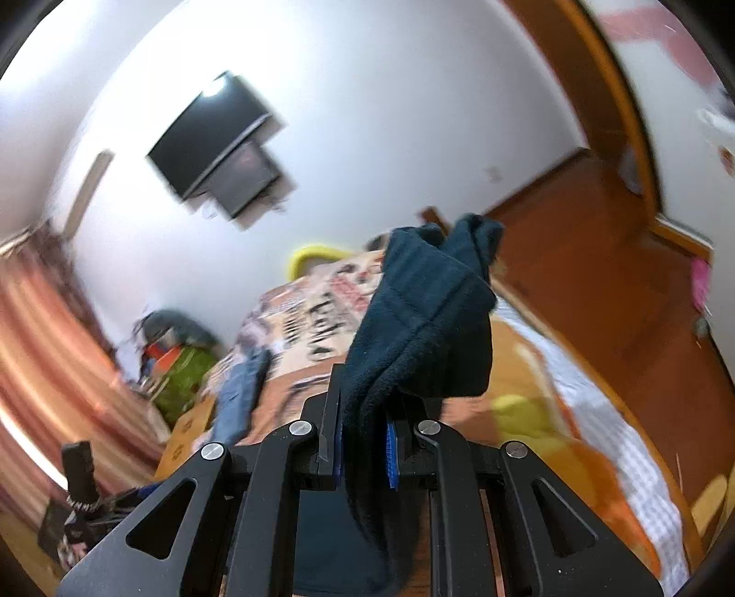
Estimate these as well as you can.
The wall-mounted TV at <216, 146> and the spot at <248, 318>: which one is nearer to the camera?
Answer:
Should be the spot at <248, 318>.
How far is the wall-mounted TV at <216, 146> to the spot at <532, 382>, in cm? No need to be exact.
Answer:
I get 170 centimetres.
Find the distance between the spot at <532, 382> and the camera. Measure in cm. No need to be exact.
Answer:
29 centimetres from the camera.
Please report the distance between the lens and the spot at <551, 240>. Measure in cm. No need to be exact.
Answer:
The camera is 112 centimetres from the spot at <551, 240>.
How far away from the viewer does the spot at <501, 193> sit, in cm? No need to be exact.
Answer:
Roughly 157 centimetres from the viewpoint.
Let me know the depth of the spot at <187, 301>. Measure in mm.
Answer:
Roughly 1755 millimetres.
